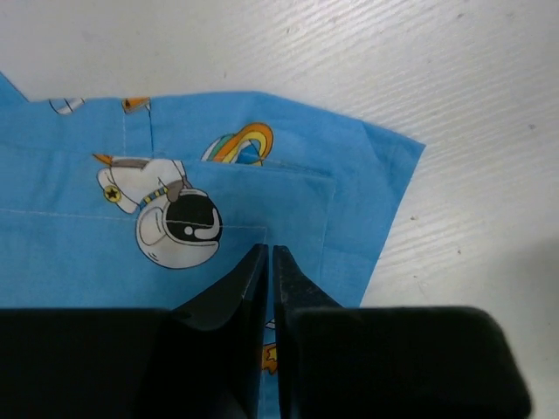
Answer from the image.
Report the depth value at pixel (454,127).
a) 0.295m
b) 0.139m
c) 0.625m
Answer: b
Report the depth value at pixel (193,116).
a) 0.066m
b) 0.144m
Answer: b
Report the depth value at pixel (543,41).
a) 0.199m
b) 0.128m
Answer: b
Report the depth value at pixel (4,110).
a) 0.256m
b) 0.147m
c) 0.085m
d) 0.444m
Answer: b
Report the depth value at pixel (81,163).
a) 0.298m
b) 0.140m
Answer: b
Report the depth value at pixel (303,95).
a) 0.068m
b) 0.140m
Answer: b
